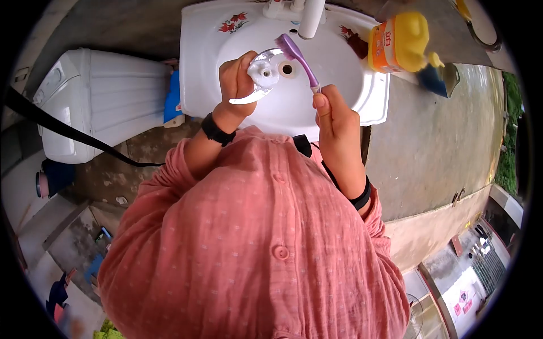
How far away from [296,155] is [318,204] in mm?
87

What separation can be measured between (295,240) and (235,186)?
0.286ft

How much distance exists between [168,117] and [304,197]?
0.903 m

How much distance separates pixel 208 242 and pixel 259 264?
52 millimetres

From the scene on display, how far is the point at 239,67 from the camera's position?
7.01 inches

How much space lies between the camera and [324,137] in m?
0.199

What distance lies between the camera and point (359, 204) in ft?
0.740

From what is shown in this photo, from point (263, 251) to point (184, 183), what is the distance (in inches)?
6.98

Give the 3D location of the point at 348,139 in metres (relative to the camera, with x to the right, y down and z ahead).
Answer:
(0.097, -0.022, 0.183)

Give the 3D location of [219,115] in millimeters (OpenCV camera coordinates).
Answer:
(-68, -64, 248)

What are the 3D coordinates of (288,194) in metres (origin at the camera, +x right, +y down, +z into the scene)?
(0.027, 0.041, 0.197)

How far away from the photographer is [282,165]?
0.245m

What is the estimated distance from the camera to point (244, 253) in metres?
0.148

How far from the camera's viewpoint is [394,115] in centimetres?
103.2

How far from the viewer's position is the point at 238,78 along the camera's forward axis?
0.183m

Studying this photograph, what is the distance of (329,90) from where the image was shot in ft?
0.605

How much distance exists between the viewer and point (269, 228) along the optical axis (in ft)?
0.552
